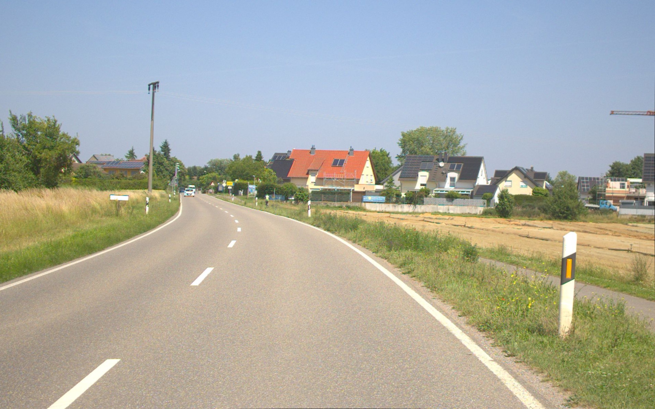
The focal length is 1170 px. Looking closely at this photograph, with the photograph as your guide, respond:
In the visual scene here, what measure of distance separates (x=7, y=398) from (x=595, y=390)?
432cm

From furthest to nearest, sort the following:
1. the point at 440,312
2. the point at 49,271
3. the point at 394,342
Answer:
the point at 49,271 → the point at 440,312 → the point at 394,342

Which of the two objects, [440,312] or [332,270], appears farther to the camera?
[332,270]

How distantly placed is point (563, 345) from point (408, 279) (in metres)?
8.92

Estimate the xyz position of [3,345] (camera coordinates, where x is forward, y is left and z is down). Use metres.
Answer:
(11.44, 3.15, 1.41)

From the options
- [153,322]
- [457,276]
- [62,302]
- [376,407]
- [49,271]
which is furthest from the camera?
[49,271]

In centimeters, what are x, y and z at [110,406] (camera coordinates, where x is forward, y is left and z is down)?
(827, 152, 145)

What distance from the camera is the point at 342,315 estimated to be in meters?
14.1

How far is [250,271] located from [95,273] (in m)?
2.76

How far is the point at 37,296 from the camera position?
1671 centimetres

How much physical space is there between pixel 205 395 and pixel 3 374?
211 cm

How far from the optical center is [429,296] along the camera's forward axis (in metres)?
16.4

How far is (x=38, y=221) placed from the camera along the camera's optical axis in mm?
38770

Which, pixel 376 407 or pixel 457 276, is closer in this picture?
pixel 376 407

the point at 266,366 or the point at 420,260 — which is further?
the point at 420,260

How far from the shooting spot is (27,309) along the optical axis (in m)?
15.0

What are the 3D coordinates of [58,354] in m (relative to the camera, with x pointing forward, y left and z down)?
(10.86, 2.48, 1.43)

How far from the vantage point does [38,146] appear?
3008 inches

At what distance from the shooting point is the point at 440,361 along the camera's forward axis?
1025 centimetres

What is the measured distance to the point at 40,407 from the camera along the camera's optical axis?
823 centimetres

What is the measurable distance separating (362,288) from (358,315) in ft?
12.4

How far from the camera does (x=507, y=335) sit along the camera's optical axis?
38.1 feet

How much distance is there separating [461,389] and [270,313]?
5709 millimetres
